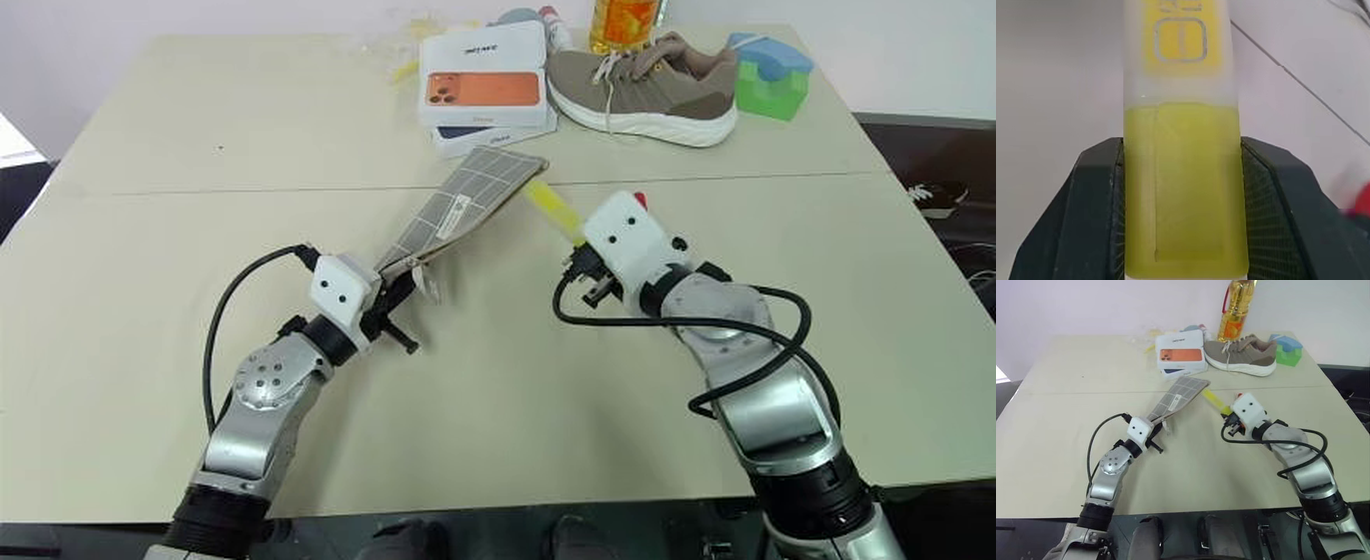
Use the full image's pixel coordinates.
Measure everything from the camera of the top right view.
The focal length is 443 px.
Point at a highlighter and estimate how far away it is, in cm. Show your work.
Position in the image: (1175, 65)
Endpoints: (1126, 66), (1233, 64)
Size in pixels = √((1233 − 1126)² + (66 − 64)²) = 107 px
True size ≈ 2.4 cm
Depth = focal length × true size ÷ size in pixels = 443 × 2.4 ÷ 107 = 9.9 cm
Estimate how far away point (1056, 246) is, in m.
0.064
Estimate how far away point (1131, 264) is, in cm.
8.3
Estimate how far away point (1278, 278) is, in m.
0.067
